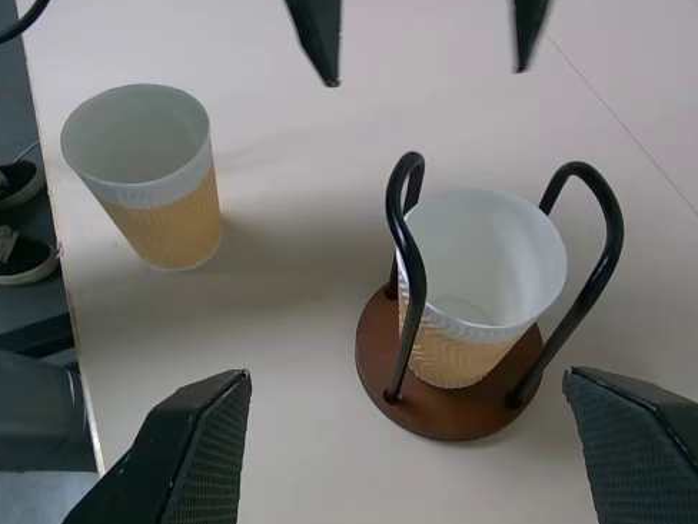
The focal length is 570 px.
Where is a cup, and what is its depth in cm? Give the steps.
Location: (135, 142)
Edges: (103, 92), (218, 244)
Apparent size = √((218 - 103)² + (244 - 92)²) = 191 px
Physical size ≈ 10.1 cm
Depth = focal length × physical size / apparent size = 570 × 10.1 / 191 = 30.1 cm
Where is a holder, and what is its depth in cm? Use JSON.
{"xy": [472, 413], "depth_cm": 29.8}
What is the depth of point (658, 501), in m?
0.073
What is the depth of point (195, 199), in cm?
29.7
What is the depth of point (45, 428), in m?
0.471
